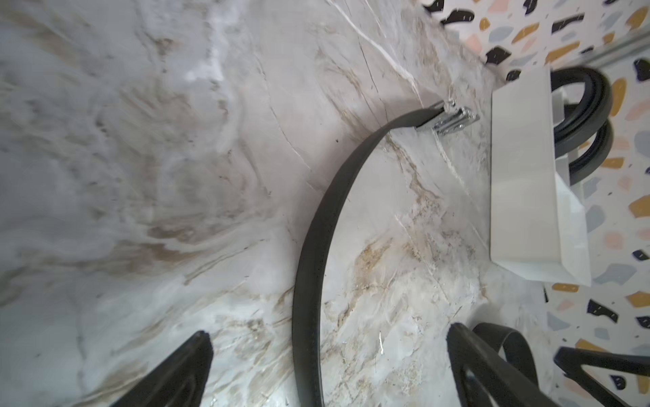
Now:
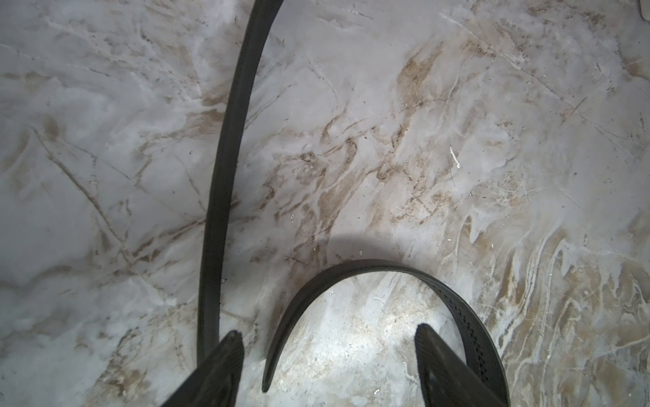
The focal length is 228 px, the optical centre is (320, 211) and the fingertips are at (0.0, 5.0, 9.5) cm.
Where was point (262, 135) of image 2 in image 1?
[212, 289]
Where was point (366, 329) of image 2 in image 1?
out of view
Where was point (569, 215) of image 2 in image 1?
[441, 403]
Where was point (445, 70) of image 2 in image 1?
[389, 262]
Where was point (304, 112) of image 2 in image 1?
[268, 272]
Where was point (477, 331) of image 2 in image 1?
out of view
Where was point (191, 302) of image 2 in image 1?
out of view
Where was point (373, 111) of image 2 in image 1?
[330, 286]
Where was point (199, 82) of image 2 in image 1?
[155, 205]
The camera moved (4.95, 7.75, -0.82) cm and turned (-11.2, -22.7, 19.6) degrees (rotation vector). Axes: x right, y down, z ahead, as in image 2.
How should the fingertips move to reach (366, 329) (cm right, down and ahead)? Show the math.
Same point in image 1: out of view, so can't triangulate
Depth by eye ≈ 17.1 cm
Right of the camera ≈ 3.4 cm
Down from the camera ≈ 8.3 cm
From the fingertips = (right, down, depth) - fingertips = (3.4, 8.3, 17.1) - (0.0, 5.0, 9.5) = (3.4, 3.3, 7.6) cm
Would the fingertips close on that exact spot? no
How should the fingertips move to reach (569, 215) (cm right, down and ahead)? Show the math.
Same point in image 1: (441, 403)
Lens distortion: small, but non-square pixels can throw off triangulation
Depth by eye ≈ 20.0 cm
Right of the camera = (x - centre x) * depth / focal length = (569 - 320) * 20.0 / 228 = 21.8 cm
Down from the camera = (y - centre y) * depth / focal length = (215 - 211) * 20.0 / 228 = 0.4 cm
From the fingertips = (right, down, depth) - fingertips = (21.8, 0.4, 20.0) - (0.0, 5.0, 9.5) = (21.8, -4.6, 10.5) cm
Would the fingertips close on that exact spot? no
